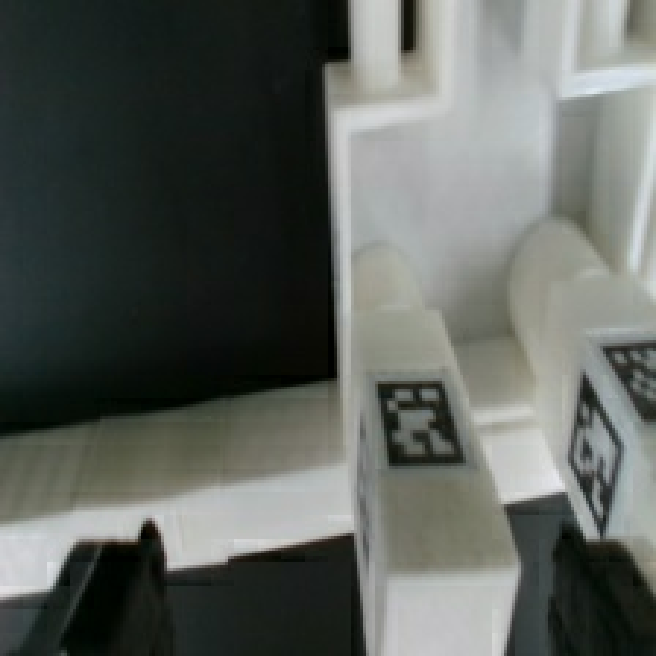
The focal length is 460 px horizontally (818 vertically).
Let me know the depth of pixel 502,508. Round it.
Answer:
Around 4 inches.
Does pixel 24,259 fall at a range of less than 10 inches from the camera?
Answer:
Yes.
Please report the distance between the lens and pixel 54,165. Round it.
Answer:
Around 6 inches.
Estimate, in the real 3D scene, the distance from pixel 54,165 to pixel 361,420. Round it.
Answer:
Around 5 inches.
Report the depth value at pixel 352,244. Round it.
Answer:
Around 7 inches.
